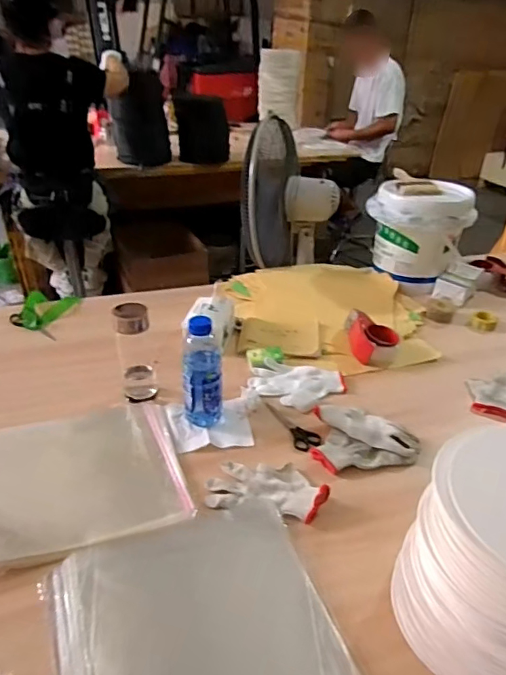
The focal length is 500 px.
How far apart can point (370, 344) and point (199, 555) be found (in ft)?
2.035

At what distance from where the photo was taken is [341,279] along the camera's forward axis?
1422mm

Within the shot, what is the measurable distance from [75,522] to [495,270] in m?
1.279

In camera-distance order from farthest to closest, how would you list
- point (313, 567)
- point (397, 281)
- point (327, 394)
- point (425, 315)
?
point (397, 281) → point (425, 315) → point (327, 394) → point (313, 567)

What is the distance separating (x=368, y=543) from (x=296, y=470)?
0.167m

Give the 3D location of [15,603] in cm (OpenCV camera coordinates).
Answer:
(-29.6, 33.3, 58.4)

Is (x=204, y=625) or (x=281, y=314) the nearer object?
(x=204, y=625)

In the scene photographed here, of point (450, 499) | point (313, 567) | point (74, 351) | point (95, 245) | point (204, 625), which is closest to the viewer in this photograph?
point (450, 499)

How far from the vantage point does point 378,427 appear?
852 mm

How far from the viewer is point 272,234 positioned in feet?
4.999

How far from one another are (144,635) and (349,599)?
26.0cm

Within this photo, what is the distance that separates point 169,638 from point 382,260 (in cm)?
112.4

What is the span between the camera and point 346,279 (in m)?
1.432

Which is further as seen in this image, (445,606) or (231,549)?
(231,549)

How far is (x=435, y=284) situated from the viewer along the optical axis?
4.452 feet

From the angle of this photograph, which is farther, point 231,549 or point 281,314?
point 281,314

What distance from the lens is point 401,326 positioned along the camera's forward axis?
120.9 cm

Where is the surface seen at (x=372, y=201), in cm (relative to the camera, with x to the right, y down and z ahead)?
(32.0, -35.2, 138.7)

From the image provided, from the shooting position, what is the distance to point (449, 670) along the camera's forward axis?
50.4cm

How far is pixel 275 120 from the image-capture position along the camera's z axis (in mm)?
1467

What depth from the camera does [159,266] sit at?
7.559 ft

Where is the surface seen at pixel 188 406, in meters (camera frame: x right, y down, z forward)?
(-0.113, 0.126, 0.876)

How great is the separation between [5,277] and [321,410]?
7.609ft
